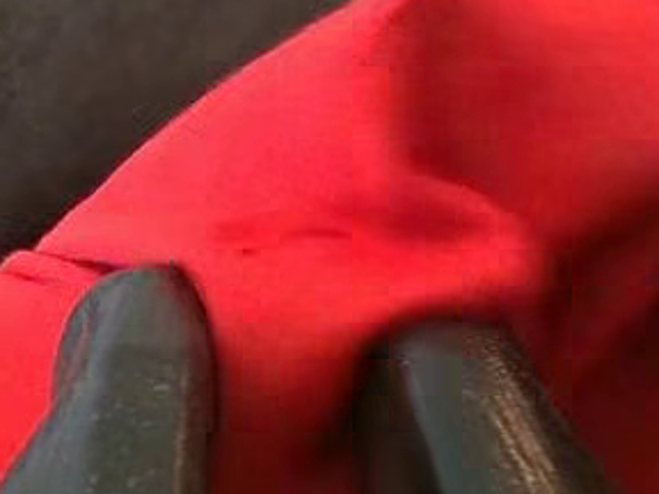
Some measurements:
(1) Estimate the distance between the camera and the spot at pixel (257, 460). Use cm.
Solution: 7.7
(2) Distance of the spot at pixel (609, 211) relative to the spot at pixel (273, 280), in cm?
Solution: 3.0
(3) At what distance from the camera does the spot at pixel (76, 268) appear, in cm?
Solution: 11.2
